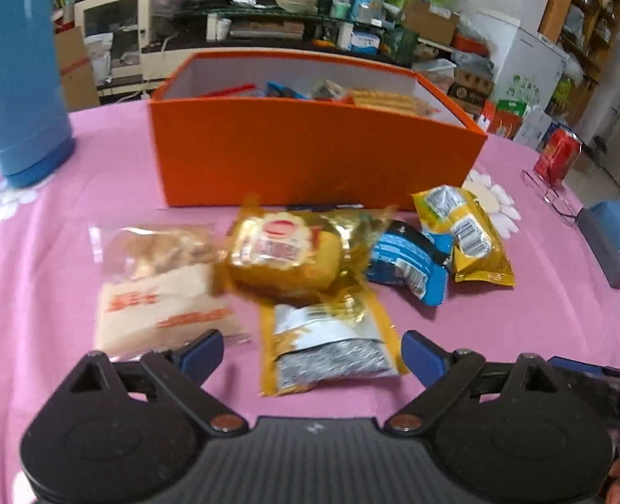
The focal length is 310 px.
Which of the yellow crimped packet located at column 464, row 233 or the point at column 91, row 386 is the shorter distance from the camera? -> The point at column 91, row 386
Find out if the open orange cardboard box located at column 308, row 151 is farther than 12 cm from the camera
(yes/no) -> Yes
What distance is the yellow-and-silver foil sachet located at column 329, row 348 from the camera at? I need it in centimeters. -> Roughly 16.3 cm
The yellow crimped packet located at column 464, row 233 to the pink flower-printed tablecloth located at column 63, row 274, how far? I need it in centimeters. -> Roughly 33.6 cm
Give an estimate of the distance between the open orange cardboard box located at column 308, row 151 and the point at column 432, row 35. I need it in centimeters. -> Roughly 164.2 cm
What's the range from the camera to the blue foil packet located at column 410, row 262? I need it in centimeters. -> Roughly 21.0 cm
Which of the point at column 530, row 316 or the golden cellophane-wrapped cake located at column 283, row 249 is the shorter distance from the camera? -> The golden cellophane-wrapped cake located at column 283, row 249
The pink flower-printed tablecloth located at column 63, row 274 — depth? I need it in centimeters. -> Roughly 18.8 cm
